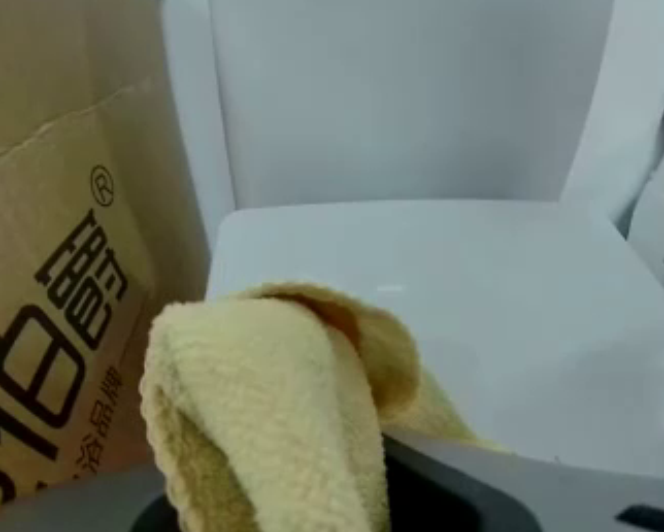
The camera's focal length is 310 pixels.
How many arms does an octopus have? An octopus has eight arms.
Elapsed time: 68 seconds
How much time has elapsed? 68 seconds have elapsed.
From where this photo was taken, how far away is the point near (x=495, y=304) in cm? 17.4
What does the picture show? A yellow cloth is held by a dark gripper in front of a smooth white surface, with a printed cardboard box on the left.
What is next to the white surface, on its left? A cardboard box is next to it on the left.
